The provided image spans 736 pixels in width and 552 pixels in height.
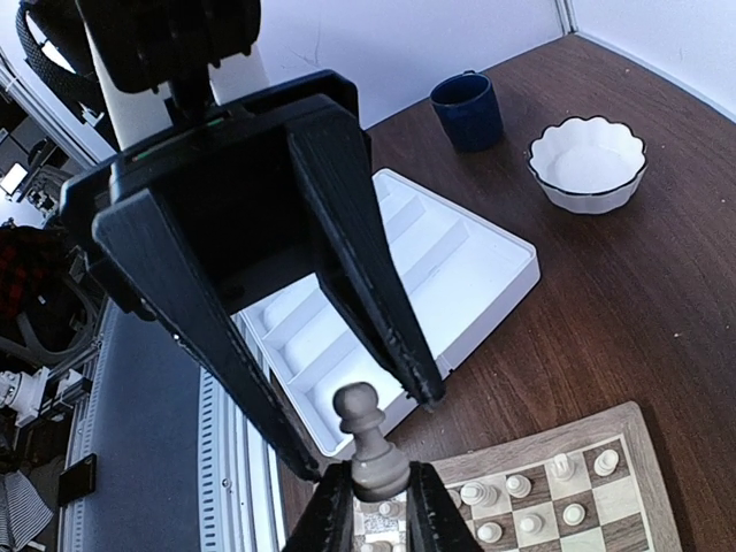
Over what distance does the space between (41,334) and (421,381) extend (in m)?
1.550

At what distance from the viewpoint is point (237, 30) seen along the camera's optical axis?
67 millimetres

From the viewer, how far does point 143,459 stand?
1.536 feet

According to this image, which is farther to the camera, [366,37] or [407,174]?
[366,37]

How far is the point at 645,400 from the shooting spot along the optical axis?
25.5cm

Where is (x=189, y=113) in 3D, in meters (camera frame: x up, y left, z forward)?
(0.047, 0.054, 0.099)

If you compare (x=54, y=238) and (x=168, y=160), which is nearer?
(x=168, y=160)

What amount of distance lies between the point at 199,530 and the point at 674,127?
30.88 inches

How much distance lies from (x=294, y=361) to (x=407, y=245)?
7.66 inches

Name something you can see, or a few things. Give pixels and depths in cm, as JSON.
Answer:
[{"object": "cream pawn", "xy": [366, 446], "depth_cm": 8.1}]

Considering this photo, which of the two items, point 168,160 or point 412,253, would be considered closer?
point 168,160

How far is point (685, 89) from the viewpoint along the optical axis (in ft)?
1.347

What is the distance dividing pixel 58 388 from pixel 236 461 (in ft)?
2.329

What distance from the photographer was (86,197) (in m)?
0.091

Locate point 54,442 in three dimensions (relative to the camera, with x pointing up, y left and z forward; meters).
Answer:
(-0.403, 0.762, 0.652)

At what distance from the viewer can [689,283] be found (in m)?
0.285

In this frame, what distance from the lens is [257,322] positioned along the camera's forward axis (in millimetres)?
493

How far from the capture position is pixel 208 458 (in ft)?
1.376
